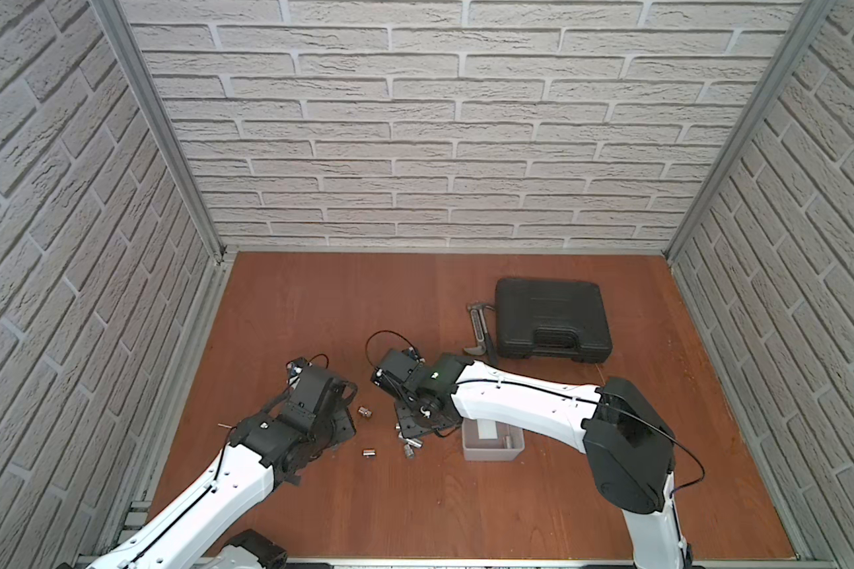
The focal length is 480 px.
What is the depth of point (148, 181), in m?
0.963
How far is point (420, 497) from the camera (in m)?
0.855
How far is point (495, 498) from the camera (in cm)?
84.9
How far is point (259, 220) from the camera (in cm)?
120.5
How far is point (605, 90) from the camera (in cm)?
93.9
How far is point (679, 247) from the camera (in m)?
1.221
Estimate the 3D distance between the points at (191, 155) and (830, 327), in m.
1.264
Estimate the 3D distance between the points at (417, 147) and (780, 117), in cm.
70.1
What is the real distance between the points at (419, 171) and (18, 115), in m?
0.701
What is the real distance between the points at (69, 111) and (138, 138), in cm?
19.8
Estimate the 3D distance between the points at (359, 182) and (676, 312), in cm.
80.1
